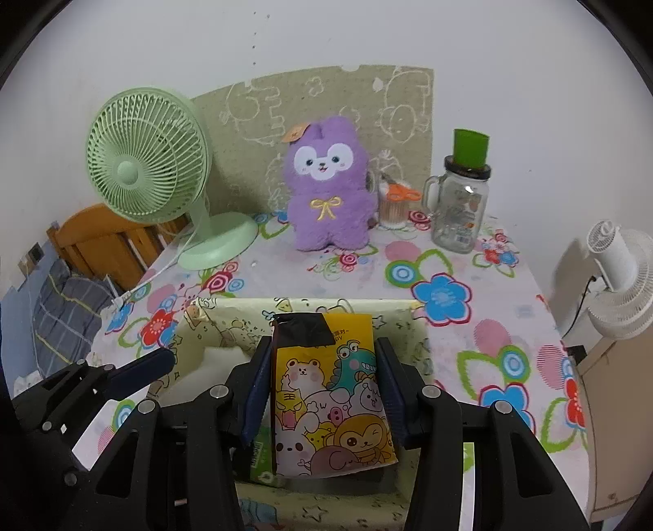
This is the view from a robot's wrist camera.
The depth of the purple plush bunny is 350 mm.
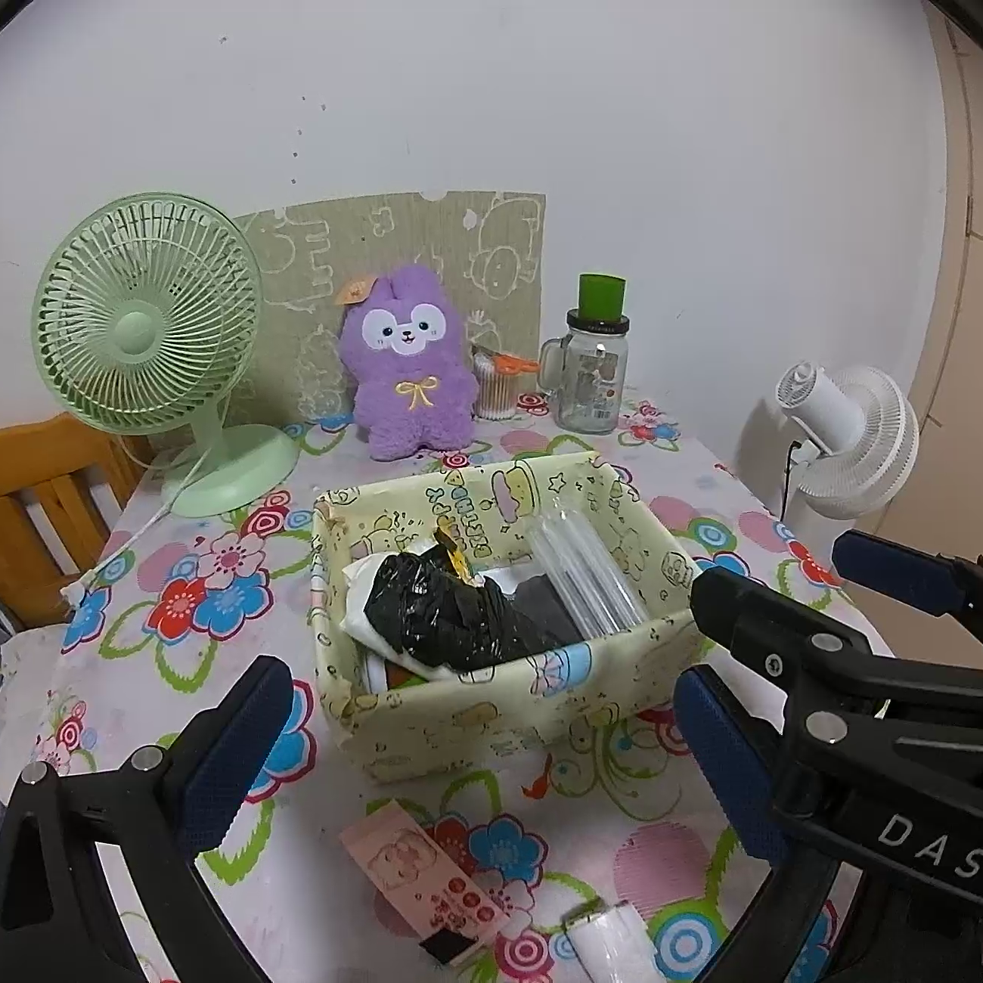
The depth of the plush is 458 mm.
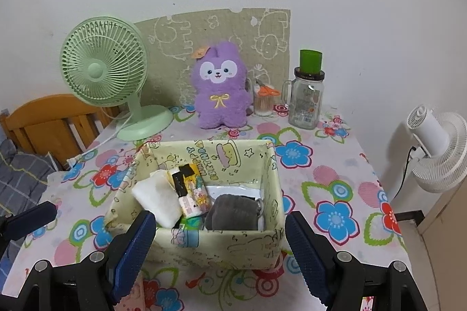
The depth of the purple plush toy is 467 mm.
